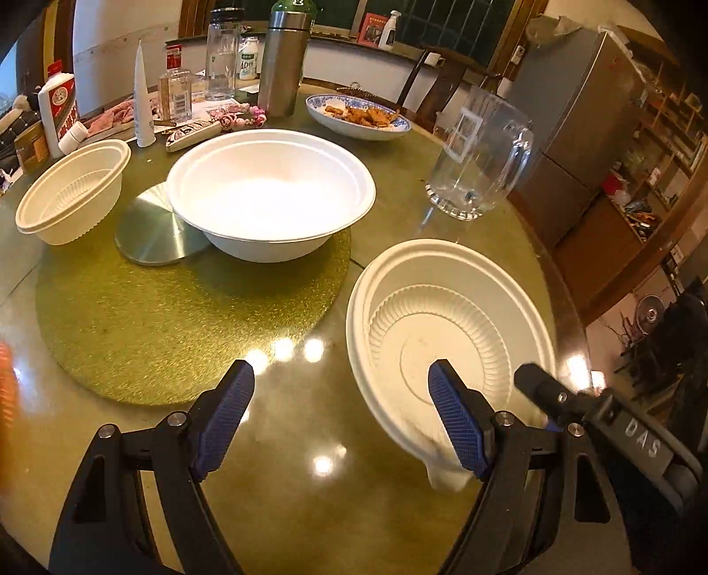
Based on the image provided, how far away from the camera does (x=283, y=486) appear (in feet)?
0.447

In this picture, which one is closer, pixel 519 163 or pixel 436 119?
pixel 519 163

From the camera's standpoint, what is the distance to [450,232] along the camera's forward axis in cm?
31.9

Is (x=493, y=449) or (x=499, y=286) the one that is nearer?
(x=493, y=449)

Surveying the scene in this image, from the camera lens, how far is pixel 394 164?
0.380 meters

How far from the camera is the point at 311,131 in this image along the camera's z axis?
370mm

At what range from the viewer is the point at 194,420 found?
0.070 metres

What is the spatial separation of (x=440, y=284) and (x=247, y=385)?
0.489ft

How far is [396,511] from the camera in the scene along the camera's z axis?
13.8 cm

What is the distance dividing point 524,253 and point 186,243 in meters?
0.439

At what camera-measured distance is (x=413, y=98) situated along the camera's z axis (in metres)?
1.169

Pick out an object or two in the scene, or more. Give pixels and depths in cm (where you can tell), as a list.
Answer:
- smaller ribbed bowl (71, 194)
- glass-topped bench (283, 442)
- clear glass mug (482, 159)
- larger smooth white bowl (270, 194): 23.4 cm
- gold mat (176, 319): 16.5 cm
- round metal disc (150, 230): 19.4 cm

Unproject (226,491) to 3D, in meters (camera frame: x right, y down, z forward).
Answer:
(-0.071, 0.126, 0.125)

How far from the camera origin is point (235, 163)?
0.690 ft

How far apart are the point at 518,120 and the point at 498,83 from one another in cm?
158.5

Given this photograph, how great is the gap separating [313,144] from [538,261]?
375mm

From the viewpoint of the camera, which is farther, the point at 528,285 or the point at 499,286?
the point at 528,285

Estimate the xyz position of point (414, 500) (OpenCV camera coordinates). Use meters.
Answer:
(0.052, 0.147, 0.144)
